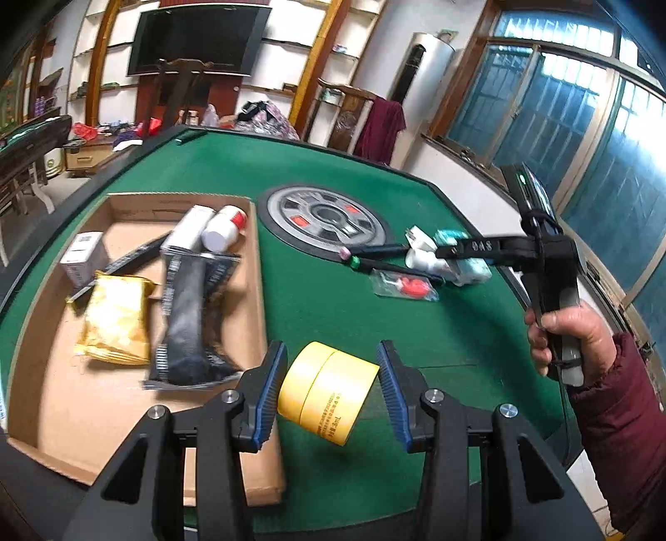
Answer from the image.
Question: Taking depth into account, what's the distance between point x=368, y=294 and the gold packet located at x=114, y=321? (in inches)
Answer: Around 10.1 inches.

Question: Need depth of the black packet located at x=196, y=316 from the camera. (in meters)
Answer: Around 0.153 meters.

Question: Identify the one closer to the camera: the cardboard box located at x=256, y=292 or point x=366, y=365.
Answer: Point x=366, y=365.

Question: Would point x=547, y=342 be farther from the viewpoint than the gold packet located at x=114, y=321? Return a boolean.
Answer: True

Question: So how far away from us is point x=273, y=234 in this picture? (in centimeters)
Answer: Around 32.0 centimeters.

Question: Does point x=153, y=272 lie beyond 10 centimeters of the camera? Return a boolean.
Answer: True

